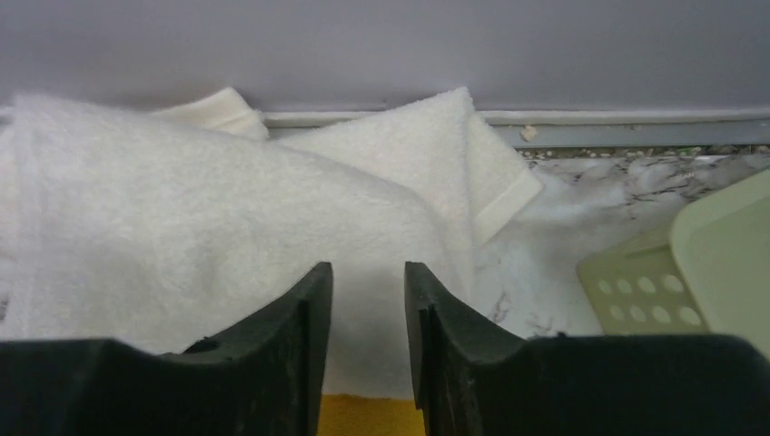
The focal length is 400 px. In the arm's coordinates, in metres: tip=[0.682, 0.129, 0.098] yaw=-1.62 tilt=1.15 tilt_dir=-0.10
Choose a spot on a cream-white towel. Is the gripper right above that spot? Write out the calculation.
Cream-white towel: pixel (209, 227)
Where the gripper would land: (364, 278)
Offset right in the image: about -0.069 m
Offset up in the image: about 0.022 m
Image right, in the arm's axes = (cos(yaw), sin(yaw)) = (cos(-1.62), sin(-1.62)) = (-0.049, -0.999)
Image up, in the arm's axes = (-sin(yaw), cos(yaw)) = (0.999, -0.049)
Move = offset right * image right + offset up * image up = -0.069 * (-0.049, -0.999) + 0.022 * (0.999, -0.049) = (0.025, 0.068) m
New position = tip + move = (0.682, 0.129) + (0.025, 0.068) = (0.707, 0.197) m
Length of the move = sqrt(0.025^2 + 0.068^2) = 0.072 m
Lined up (within 0.02 m)? 0.072 >= 0.02, so no
